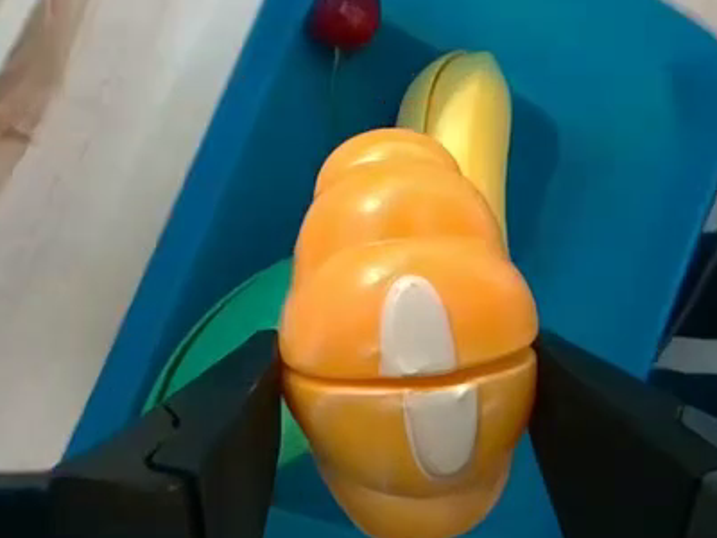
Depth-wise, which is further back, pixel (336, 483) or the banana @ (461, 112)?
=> banana @ (461, 112)
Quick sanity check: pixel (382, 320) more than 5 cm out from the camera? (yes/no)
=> Yes
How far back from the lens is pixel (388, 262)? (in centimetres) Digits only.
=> 8.4
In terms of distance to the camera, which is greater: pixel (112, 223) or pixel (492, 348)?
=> pixel (112, 223)
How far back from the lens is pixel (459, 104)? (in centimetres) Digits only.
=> 17.0
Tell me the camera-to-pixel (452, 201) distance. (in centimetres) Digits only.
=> 9.1
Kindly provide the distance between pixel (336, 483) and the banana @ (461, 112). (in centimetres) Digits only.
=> 11.4
